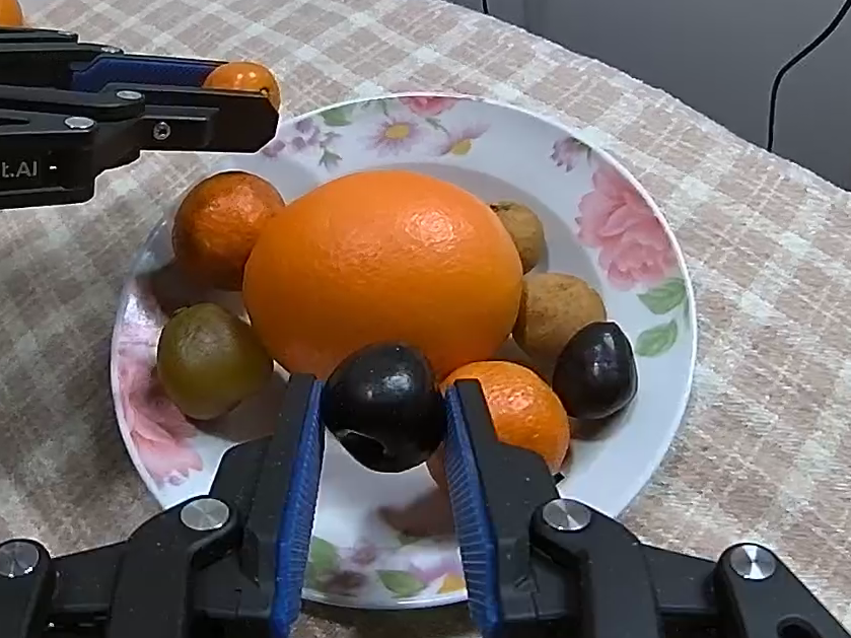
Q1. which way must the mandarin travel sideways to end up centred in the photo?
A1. Right

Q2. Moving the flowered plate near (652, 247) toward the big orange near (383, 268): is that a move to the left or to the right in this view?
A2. Left

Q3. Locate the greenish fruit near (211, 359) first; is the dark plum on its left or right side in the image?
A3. Right

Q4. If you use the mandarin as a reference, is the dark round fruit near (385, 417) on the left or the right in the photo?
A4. Right

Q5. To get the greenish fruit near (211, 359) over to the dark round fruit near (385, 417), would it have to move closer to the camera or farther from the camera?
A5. Closer

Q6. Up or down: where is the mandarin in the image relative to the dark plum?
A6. Up

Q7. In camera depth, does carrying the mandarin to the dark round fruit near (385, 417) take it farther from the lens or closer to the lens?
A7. Closer

